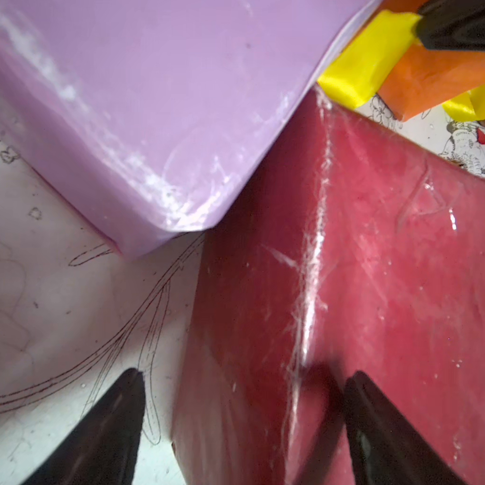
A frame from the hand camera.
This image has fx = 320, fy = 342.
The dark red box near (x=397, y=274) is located 6.0 centimeters from the end effector's fingertips.
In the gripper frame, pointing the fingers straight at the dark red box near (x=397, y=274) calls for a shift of 5.1 centimeters right and 2.1 centimeters up.
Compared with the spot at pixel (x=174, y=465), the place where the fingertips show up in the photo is higher.
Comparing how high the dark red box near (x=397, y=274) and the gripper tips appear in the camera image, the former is higher.
